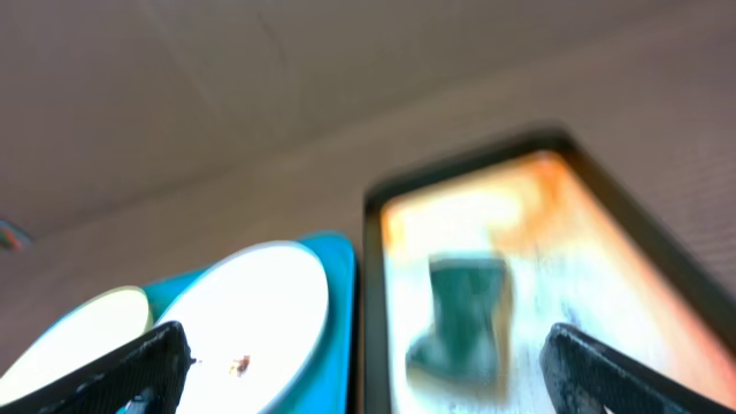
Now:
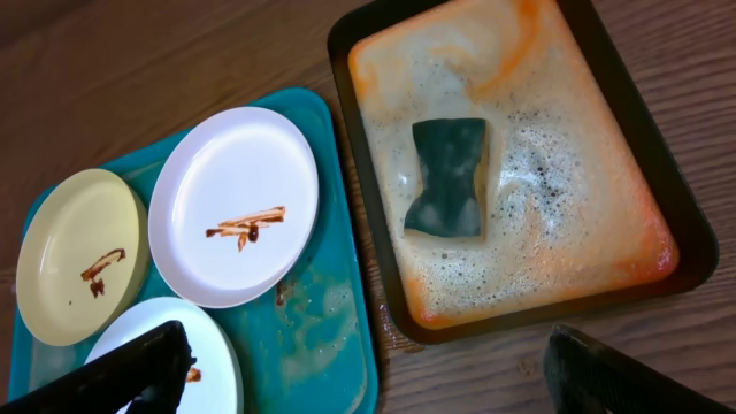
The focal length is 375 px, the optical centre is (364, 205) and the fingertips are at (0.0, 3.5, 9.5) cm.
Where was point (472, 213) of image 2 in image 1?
[487, 354]
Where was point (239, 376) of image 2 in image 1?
out of view
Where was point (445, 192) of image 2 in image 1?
[457, 329]
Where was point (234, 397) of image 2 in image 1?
out of view
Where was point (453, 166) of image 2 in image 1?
[468, 301]
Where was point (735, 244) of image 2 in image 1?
out of view
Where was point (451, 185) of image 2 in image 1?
[464, 322]
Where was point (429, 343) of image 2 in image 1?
out of view
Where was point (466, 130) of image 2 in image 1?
[485, 272]
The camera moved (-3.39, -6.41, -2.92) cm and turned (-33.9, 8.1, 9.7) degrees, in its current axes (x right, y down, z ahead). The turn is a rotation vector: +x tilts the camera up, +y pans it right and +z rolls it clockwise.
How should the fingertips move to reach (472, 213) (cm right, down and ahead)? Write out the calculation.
Match in image 1: (487, 354)
Lens distortion: small
With the camera's turn undone = (487, 354) rotated by (33.9, -8.1, -9.7) degrees = (429, 106)
Shift in y = 106 − 213 = -107 px
Pixels from centre = 106 − 205 = -99 px
Depth = (focal length × move down − pixels from centre × move ahead) / shift = (375 × (-6.41) − (-99) × (-2.92)) / (-107) = (-2403.75 − 289.08) / (-107) = -2692.83 / (-107) = 25.2 cm
Right of the camera = (x − centre x) × depth / focal length = (472 − 364) × 25.2 / 375 = 7.3 cm
Down from the camera = (y − centre y) × depth / focal length = (213 − 205) × 25.2 / 375 = 0.5 cm
From the fingertips = (right, down, depth) − fingertips = (7.3, 0.5, 25.2) − (0.0, 3.5, 9.5) = (7.3, -3.0, 15.7) cm
Between the fingers? no
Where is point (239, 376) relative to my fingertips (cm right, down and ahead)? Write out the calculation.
Match in image 1: out of view, so can't triangulate
Depth by eye ≈ 30.5 cm
Right of the camera ≈ -10.3 cm
Down from the camera ≈ 14.1 cm
From the fingertips = (right, down, depth) − fingertips = (-10.3, 14.1, 30.5) − (0.0, 3.5, 9.5) = (-10.3, 10.6, 21.0) cm
Between the fingers? no
